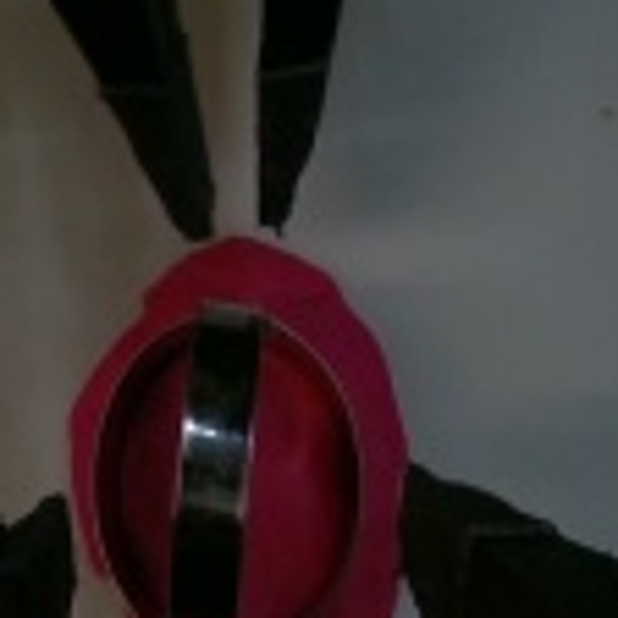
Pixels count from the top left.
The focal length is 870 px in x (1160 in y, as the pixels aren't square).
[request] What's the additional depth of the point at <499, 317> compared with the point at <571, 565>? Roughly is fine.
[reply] 10 cm.
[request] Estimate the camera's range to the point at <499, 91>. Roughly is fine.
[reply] 22 cm.
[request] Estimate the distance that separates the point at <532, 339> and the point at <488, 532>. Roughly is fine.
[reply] 10 cm.
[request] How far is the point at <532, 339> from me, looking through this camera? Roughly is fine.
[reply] 21 cm.
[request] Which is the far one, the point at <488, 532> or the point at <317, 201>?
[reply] The point at <317, 201>.
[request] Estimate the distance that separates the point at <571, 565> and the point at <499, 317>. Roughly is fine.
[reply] 11 cm.
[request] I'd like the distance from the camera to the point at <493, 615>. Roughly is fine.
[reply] 11 cm.
